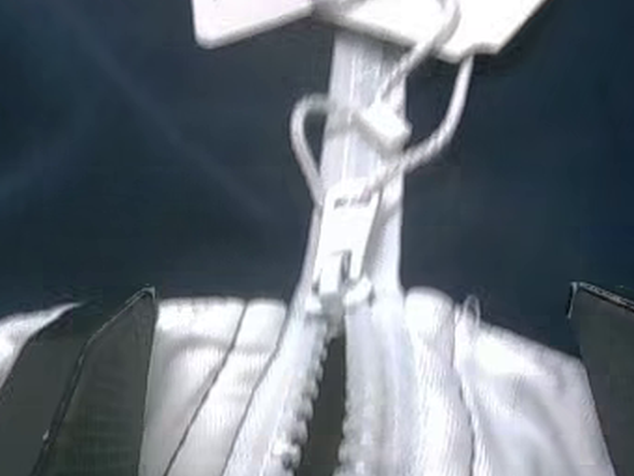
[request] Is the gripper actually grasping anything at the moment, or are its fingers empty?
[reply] Nothing visible; the fingers look open
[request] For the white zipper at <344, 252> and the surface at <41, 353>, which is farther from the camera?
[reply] the white zipper at <344, 252>
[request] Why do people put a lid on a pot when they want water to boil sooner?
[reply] The lid traps heat and steam, so the water heats up faster.
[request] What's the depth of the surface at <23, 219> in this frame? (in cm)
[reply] approximately 10.8cm
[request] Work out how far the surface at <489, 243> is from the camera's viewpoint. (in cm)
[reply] approximately 11.3cm
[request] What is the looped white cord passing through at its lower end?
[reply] The zipper's pull tab
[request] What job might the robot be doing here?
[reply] Probably opening or closing a zipper
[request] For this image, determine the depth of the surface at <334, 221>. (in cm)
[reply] approximately 11.3cm
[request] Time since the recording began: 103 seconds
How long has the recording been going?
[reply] 103 seconds
